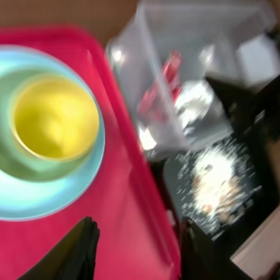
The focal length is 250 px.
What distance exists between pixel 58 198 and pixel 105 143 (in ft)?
0.311

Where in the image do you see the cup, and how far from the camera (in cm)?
(55, 117), 28.4 cm

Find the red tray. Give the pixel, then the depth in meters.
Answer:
(115,225), 0.329 meters

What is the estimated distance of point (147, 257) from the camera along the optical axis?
0.347m

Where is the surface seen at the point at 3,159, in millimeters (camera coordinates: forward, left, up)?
(231, 126, -18)

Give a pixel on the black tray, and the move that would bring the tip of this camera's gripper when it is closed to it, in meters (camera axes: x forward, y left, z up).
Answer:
(263, 187), offset (0.422, -0.254, -0.063)

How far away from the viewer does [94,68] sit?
350mm

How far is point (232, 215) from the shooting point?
454 mm

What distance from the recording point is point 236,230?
17.43 inches

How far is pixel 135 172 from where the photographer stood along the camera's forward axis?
14.14 inches

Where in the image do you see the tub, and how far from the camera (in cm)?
[131, 70], 33.1 cm

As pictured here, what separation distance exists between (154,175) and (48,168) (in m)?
0.158

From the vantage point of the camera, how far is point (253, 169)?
0.515m

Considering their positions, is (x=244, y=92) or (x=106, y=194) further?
(x=106, y=194)

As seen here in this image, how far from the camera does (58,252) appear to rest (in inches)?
2.61

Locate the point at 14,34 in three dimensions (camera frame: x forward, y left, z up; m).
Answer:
(0.285, 0.142, 0.120)

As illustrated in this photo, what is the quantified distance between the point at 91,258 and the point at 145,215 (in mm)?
278

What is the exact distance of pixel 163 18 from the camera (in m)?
0.353

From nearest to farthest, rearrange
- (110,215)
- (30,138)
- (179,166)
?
(30,138), (110,215), (179,166)

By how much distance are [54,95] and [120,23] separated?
210mm

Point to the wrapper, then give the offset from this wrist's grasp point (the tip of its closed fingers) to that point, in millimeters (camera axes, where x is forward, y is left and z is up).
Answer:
[154,88], offset (213, -19, 97)

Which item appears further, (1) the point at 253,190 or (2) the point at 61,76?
(1) the point at 253,190
